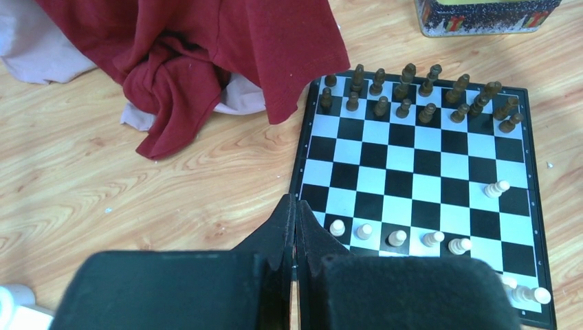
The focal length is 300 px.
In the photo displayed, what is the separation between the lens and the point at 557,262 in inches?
12.45

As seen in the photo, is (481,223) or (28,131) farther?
(28,131)

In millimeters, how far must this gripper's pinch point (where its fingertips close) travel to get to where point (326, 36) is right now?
157

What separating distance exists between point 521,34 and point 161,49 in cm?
50.1

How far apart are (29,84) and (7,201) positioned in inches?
7.64

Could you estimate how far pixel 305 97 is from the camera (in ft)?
1.367

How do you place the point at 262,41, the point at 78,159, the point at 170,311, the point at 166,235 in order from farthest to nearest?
the point at 78,159 > the point at 166,235 > the point at 262,41 > the point at 170,311

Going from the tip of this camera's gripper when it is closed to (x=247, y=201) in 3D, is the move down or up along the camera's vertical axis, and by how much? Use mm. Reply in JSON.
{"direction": "down", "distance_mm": 23}

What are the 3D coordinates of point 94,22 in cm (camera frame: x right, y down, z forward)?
(-26.6, -19.1, 38.5)

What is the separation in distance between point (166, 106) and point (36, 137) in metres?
0.236

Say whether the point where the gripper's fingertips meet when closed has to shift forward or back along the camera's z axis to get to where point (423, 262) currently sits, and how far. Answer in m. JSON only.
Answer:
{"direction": "back", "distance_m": 0.116}

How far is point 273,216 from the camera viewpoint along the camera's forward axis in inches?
4.47

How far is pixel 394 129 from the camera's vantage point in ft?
1.220

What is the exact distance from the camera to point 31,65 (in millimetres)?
451

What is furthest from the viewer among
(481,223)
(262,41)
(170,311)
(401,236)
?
(481,223)

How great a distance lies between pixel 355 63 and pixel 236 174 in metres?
0.236

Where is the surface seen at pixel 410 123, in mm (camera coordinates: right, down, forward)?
(144, -56, 374)

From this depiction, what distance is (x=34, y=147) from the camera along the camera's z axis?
0.416 meters

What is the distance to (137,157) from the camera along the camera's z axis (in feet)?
1.311

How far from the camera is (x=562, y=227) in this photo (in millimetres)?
329

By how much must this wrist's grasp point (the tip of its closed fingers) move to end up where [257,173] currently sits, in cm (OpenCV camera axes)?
(-4.9, -1.1, 23.0)

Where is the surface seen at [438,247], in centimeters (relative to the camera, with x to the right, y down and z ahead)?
(15.3, 8.5, 31.6)

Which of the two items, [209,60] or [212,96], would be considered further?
[212,96]

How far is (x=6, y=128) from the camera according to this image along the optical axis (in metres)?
0.431

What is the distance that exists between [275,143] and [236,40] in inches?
5.74

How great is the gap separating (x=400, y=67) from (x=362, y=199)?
21.2cm

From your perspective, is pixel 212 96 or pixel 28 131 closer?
pixel 212 96
